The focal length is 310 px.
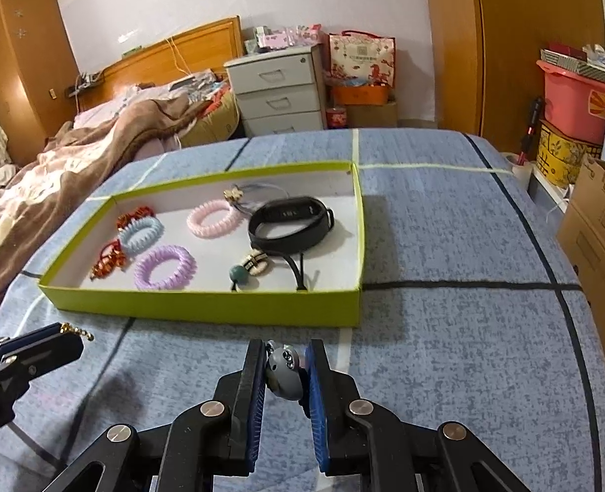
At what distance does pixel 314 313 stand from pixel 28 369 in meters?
0.16

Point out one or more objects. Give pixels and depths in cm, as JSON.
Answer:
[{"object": "brown blanket", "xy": [52, 178], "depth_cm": 85.8}, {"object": "tray", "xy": [206, 310], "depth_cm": 17.3}, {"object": "grey bear charm", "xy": [284, 377], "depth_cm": 10.0}]

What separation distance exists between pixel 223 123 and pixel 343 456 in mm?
1372

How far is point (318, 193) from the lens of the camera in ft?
0.91

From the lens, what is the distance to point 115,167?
0.69m

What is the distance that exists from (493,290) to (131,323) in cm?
25.4

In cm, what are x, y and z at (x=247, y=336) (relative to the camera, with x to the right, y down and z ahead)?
(-3.2, 5.4, 17.5)

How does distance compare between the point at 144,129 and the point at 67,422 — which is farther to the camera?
the point at 144,129

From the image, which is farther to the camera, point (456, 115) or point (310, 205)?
point (456, 115)

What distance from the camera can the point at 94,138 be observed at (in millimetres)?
1191

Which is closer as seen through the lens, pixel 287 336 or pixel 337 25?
pixel 287 336

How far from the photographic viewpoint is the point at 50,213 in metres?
0.57

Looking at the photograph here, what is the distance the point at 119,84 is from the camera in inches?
64.51

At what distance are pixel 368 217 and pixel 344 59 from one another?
146.1 cm

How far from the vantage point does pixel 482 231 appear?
21.4 centimetres

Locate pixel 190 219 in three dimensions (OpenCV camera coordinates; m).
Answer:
(-0.104, -0.025, 0.270)

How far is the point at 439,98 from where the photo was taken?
138.2 centimetres

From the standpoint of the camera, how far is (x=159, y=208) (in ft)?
1.01
